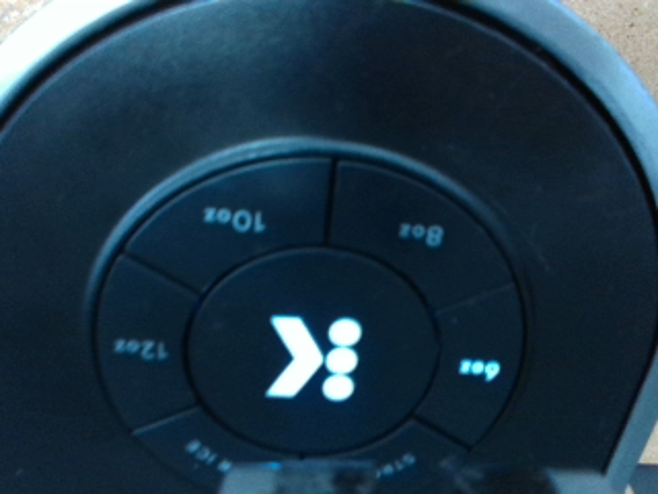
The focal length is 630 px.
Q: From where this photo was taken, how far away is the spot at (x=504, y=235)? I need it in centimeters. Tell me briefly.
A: Depth: 9.0cm.
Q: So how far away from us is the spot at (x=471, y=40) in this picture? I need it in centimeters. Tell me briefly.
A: Close to 7.8cm.
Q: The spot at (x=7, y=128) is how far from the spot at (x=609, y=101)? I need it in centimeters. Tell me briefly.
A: Estimated: 7.8cm.
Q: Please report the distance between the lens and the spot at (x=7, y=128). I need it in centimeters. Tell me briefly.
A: 8.1cm.
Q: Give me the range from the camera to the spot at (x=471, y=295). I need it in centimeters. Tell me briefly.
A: Estimated at 9.4cm.
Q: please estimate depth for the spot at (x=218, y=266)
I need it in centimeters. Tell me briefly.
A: That's 9.0cm.
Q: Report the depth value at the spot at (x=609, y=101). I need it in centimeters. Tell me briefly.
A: Maybe 8.2cm.
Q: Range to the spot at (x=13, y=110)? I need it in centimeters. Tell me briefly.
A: Roughly 8.0cm from the viewpoint.
